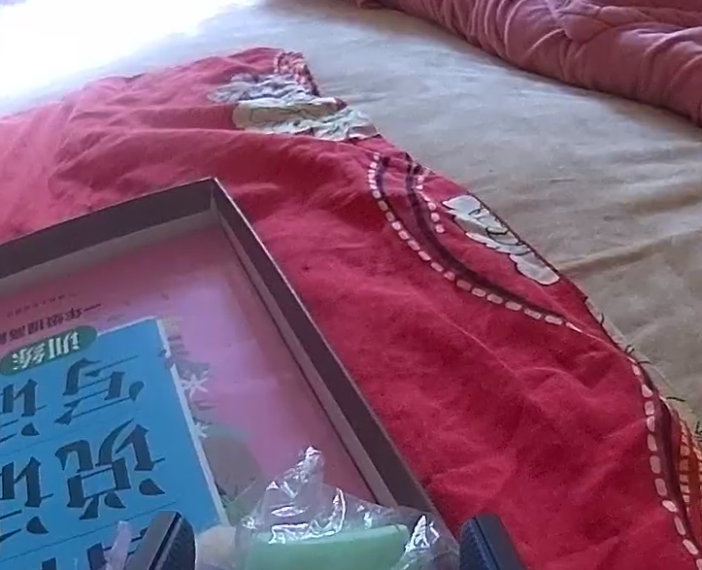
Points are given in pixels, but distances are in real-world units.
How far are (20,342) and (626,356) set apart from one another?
0.272 metres

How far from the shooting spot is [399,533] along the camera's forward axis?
0.402 feet

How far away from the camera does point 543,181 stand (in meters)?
0.360

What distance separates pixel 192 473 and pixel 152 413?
0.117ft

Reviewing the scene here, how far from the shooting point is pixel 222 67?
1.931 ft

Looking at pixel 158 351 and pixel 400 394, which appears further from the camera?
pixel 158 351

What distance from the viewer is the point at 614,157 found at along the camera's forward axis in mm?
392

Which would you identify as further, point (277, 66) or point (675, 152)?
point (277, 66)

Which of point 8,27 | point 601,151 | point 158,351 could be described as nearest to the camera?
point 158,351

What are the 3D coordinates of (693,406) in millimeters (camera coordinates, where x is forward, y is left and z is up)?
(209, -138, -44)

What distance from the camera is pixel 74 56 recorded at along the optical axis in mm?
816

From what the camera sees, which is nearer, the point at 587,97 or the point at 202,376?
the point at 202,376

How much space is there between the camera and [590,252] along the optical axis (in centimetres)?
29.3

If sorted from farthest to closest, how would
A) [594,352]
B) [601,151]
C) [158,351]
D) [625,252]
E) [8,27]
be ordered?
[8,27], [601,151], [625,252], [158,351], [594,352]

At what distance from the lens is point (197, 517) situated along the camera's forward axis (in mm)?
181

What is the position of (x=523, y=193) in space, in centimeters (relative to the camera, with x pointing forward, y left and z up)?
(34.5, -10.2, 5.6)

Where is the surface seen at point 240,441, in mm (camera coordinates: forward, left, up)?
(206, 40, -55)

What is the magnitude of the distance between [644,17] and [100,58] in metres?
0.697

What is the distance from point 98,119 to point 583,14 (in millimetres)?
462

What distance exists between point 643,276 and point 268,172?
22.4 cm

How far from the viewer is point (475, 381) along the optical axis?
0.222m

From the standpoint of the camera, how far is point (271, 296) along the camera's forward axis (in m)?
0.259

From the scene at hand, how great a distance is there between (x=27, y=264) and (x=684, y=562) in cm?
32.8
